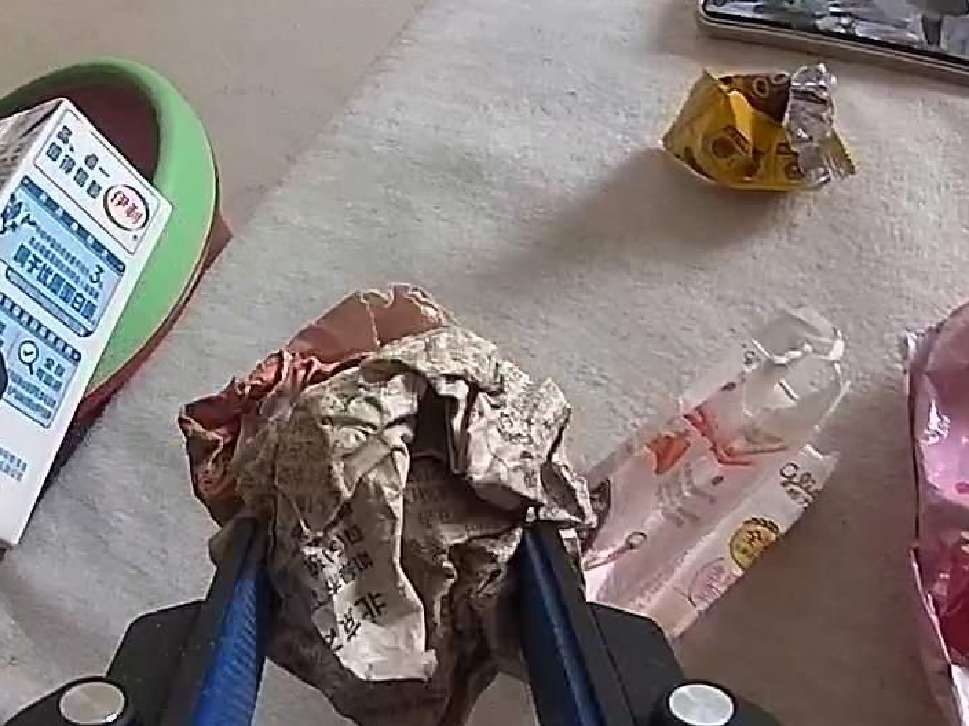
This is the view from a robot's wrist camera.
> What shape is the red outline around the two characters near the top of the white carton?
Oval
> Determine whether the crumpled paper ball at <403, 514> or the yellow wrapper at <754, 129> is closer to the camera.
the crumpled paper ball
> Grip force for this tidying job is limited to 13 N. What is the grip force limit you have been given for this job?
The grip force limit is 13 N.
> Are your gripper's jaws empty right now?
No, they are holding a crumpled piece of printed paper.
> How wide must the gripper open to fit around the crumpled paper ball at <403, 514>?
0.05 m
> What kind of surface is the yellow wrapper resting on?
It is resting on a pale, soft-looking fabric surface.
